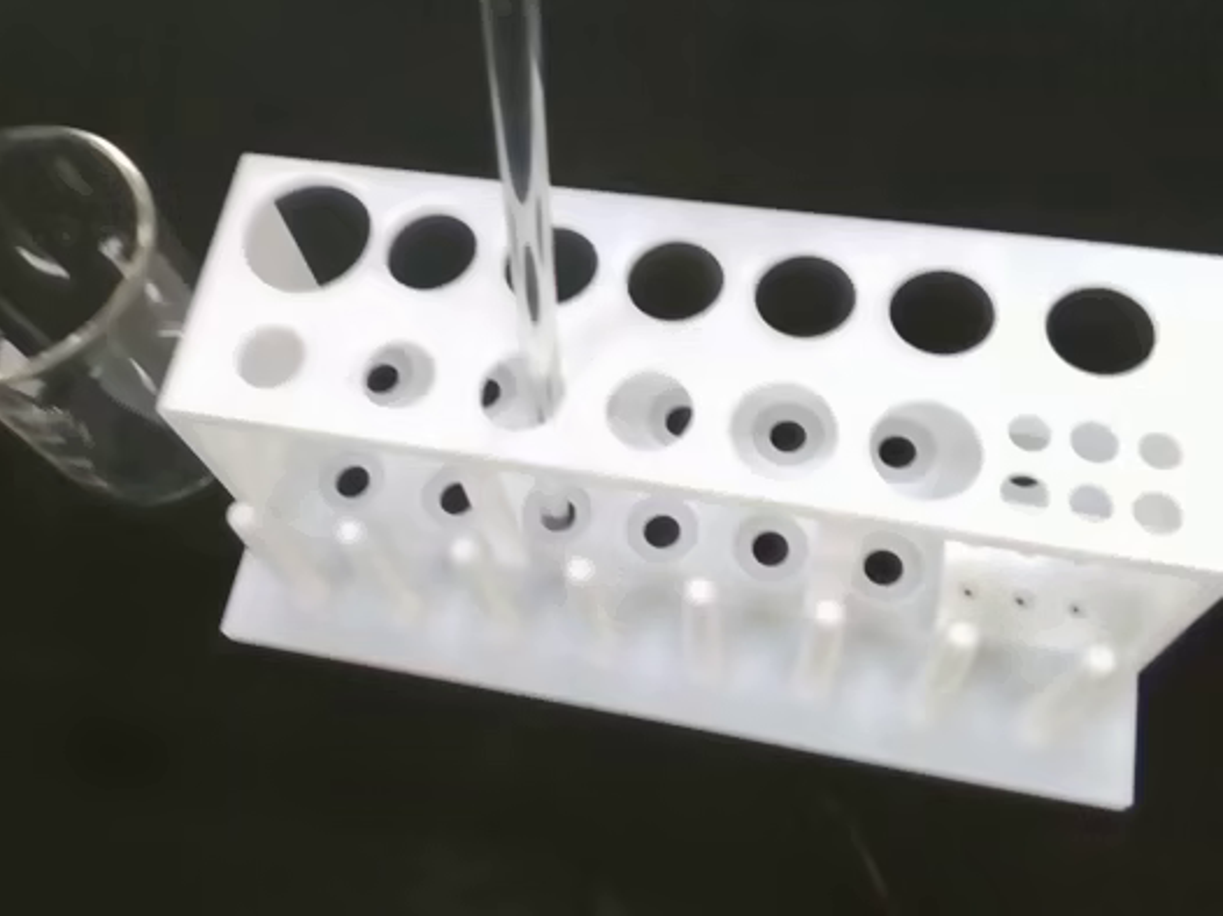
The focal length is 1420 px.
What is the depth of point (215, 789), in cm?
36.9
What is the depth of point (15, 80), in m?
0.48
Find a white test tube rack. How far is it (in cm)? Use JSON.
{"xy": [863, 475], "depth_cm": 28.9}
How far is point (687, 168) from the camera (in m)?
0.43
